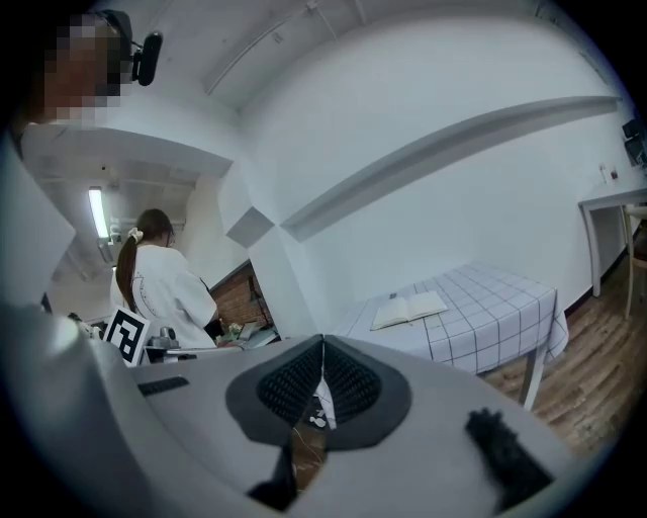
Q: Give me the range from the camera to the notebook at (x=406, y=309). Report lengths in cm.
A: Roughly 55.7 cm.
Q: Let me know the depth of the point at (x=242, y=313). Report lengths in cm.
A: I'd say 168.7 cm.
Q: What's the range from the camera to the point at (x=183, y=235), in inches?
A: About 87.1 in from the camera.
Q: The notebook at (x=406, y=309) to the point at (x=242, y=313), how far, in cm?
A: It's about 182.3 cm.
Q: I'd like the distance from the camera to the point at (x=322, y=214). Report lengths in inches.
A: It's 42.1 in away.
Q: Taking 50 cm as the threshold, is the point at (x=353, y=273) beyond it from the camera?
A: Yes
